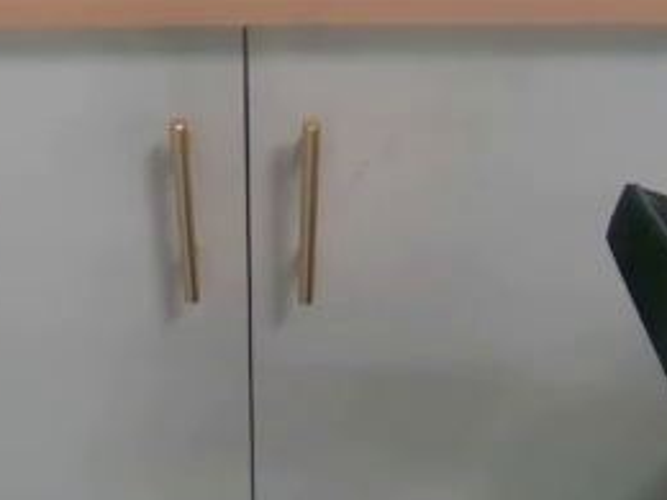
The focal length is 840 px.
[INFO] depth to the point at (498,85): 54 cm.
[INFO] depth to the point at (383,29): 51 cm.
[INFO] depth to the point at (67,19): 47 cm.
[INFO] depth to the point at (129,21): 48 cm.
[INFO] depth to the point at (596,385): 74 cm.
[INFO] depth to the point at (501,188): 59 cm.
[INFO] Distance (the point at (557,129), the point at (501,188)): 6 cm.
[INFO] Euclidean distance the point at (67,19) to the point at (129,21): 4 cm.
